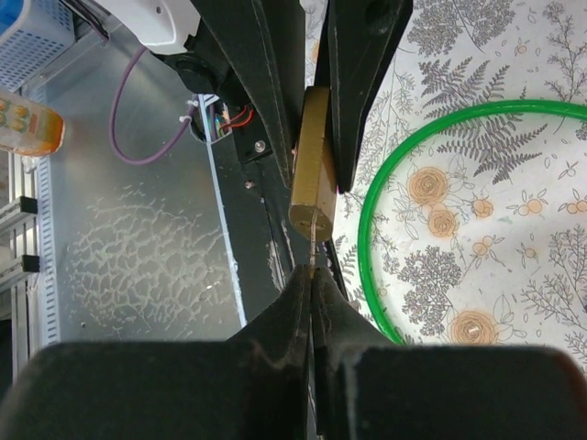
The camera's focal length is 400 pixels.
In camera coordinates, point (48, 93) has a depth of 76.3 cm.
Point (184, 212) and point (450, 38) sit about 38.4 cm from each other.
Of point (385, 191) and point (41, 341), the one sitting further away is point (41, 341).
